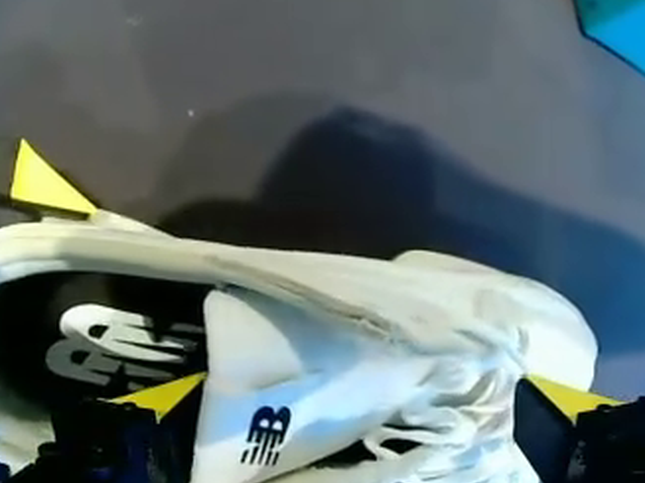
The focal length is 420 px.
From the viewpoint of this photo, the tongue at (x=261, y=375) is 8 cm away.
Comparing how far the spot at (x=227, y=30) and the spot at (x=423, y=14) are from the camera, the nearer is the spot at (x=227, y=30).
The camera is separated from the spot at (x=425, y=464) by 11 cm.
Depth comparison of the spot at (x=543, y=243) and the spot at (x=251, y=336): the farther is the spot at (x=543, y=243).
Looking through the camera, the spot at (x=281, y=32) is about 19 cm away.
